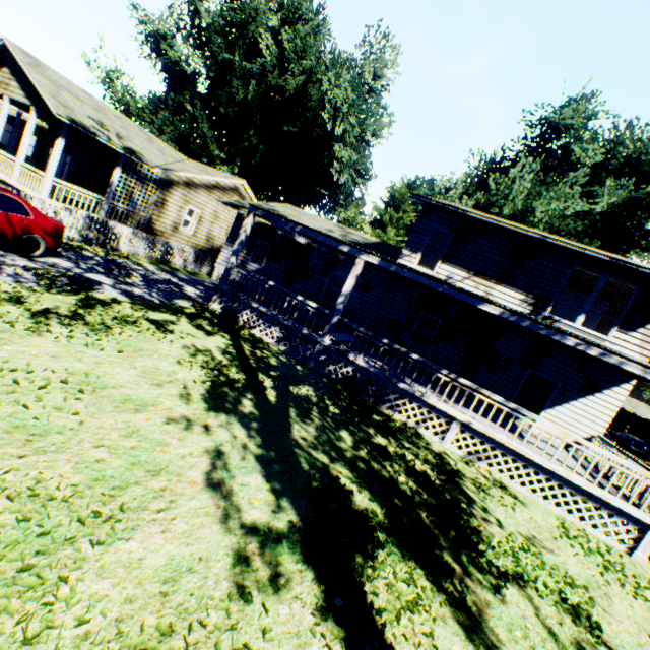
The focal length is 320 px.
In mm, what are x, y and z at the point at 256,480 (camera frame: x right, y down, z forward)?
(-1004, 2284, 4762)

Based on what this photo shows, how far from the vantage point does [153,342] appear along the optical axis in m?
7.74

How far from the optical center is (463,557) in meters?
5.21

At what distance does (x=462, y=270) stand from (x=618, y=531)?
10.1 metres

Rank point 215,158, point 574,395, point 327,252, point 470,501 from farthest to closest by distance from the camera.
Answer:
1. point 215,158
2. point 327,252
3. point 574,395
4. point 470,501

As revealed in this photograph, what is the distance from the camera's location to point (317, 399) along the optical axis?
8859 mm

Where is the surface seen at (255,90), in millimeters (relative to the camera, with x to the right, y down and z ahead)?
(-9211, -30996, 43031)

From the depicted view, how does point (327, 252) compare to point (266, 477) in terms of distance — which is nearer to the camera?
point (266, 477)

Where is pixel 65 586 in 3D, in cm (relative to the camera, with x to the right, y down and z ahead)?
(-208, 210, 261)

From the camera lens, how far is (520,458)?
921cm

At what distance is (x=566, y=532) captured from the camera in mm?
7660

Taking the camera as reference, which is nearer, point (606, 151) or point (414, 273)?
point (414, 273)

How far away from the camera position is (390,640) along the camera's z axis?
130 inches

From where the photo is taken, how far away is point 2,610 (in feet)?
7.54

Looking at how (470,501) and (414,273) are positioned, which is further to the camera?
(414,273)

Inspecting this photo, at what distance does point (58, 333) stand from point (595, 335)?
55.2 feet

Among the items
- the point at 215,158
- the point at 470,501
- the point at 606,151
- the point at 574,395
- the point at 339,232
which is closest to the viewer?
the point at 470,501

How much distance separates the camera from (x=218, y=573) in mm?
3244

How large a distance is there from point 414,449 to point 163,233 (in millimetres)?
18478

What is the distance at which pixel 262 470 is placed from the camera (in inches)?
198

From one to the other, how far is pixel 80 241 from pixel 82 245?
43 cm

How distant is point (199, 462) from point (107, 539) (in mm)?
1611

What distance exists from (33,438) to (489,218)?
14.7m
